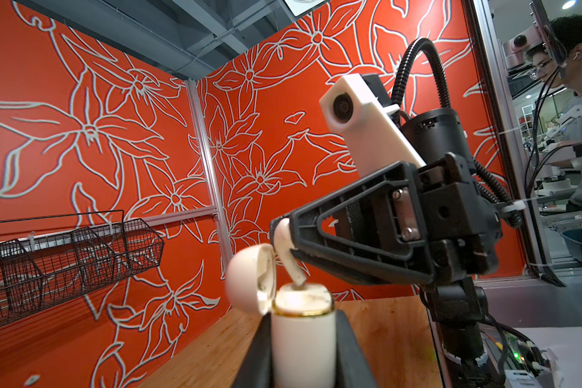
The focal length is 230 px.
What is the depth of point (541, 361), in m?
0.368
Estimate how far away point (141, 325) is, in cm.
65.8
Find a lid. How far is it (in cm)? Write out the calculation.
Location: (249, 281)
Endpoints: (225, 279), (275, 279)
Apparent size = 275 − 225 = 50 px
True size ≈ 1.9 cm
Depth = focal length × true size ÷ apparent size = 230 × 1.9 ÷ 50 = 8.7 cm
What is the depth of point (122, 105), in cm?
72.9
